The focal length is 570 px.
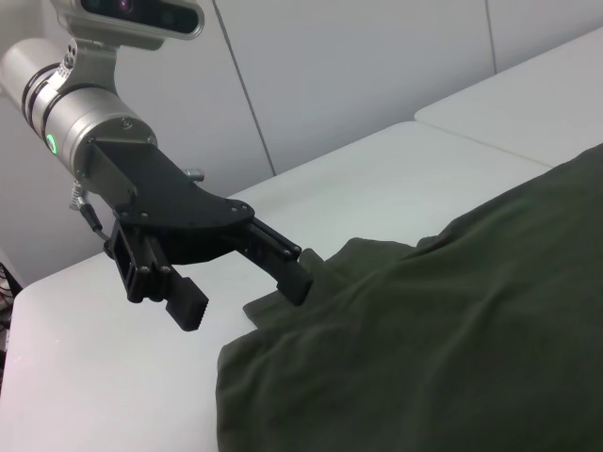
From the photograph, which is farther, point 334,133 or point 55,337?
point 334,133

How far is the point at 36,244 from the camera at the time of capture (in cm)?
77.2

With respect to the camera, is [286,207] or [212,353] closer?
[212,353]

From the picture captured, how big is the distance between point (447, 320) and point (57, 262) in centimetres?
57.0

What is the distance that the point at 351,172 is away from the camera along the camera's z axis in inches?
29.61

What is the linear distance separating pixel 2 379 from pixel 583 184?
0.598 m

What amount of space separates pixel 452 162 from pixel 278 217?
22.1 centimetres

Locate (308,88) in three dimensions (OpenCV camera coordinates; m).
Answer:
(0.002, -0.206, 0.846)

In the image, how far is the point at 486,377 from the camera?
388 mm

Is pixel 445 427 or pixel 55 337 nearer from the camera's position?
pixel 445 427

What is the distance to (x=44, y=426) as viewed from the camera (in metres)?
0.482

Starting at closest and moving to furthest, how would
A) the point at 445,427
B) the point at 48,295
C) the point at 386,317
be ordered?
the point at 445,427, the point at 386,317, the point at 48,295

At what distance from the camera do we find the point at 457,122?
0.784 m

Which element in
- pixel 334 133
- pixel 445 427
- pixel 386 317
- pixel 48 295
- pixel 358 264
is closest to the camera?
pixel 445 427

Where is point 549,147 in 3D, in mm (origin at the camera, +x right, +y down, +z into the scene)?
(271, -90, 642)

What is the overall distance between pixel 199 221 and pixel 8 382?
0.367 m

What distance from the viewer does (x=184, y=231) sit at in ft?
0.994

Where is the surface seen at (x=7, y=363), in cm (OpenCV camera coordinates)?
(-30.6, 13.8, 58.7)

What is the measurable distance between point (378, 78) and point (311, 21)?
0.447ft

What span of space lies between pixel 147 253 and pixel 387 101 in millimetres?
676

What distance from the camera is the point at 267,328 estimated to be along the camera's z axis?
0.493 meters

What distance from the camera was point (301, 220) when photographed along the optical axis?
674mm

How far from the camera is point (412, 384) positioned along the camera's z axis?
40.2 cm
